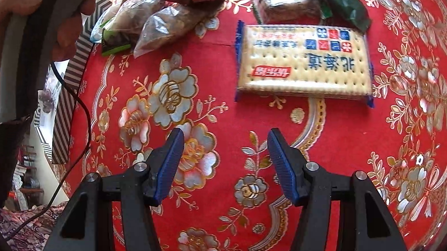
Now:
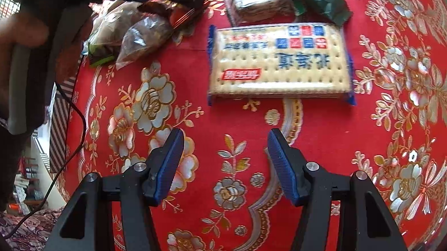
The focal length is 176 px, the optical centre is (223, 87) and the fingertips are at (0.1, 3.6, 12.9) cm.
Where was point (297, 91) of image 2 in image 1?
[324, 91]
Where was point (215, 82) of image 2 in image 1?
[245, 77]
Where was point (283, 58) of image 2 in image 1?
[312, 58]
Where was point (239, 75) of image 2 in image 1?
[270, 72]
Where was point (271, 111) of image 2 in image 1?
[297, 110]
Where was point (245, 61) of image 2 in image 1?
[276, 59]
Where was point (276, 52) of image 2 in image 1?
[306, 52]
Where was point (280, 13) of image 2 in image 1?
[306, 15]
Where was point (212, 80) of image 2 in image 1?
[242, 75]
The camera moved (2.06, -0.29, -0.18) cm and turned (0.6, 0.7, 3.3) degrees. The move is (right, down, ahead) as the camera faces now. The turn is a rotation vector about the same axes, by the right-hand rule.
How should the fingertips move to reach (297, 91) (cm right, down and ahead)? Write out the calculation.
Match in image 1: (324, 91)
Lens distortion: too large to triangulate
Estimated depth: about 11.5 cm
Right of the camera: about 5.2 cm
Down from the camera: about 0.3 cm
Offset = (right, down, depth) - fingertips = (5.2, 0.3, 11.5) - (0.1, 3.6, 12.9) = (5.1, -3.3, -1.4) cm
Between the fingers? no
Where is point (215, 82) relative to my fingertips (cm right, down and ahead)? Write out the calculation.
Match in image 1: (245, 77)
Lens distortion: small
Without the rotation = (245, 77) rotated by (-0.6, -0.7, -3.3) degrees = (242, 78)
Parallax in x = 242 - 215 = 27 px
Pixels from centre = 242 - 223 = 19 px
Depth = (focal length * move right - pixels from centre * move ahead) / parallax = (176 * 2.06 - 19 * (-0.18)) / 27 = (362.56 - (-3.42)) / 27 = 365.98 / 27 = 13.6 cm
Right of the camera = (x - centre x) * depth / focal length = (215 - 223) * 13.6 / 176 = -0.6 cm
Down from the camera = (y - centre y) * depth / focal length = (82 - 87) * 13.6 / 176 = -0.4 cm
Offset = (right, down, depth) - fingertips = (-0.6, -0.4, 13.6) - (0.1, 3.6, 12.9) = (-0.7, -4.0, 0.7) cm
Between the fingers? no
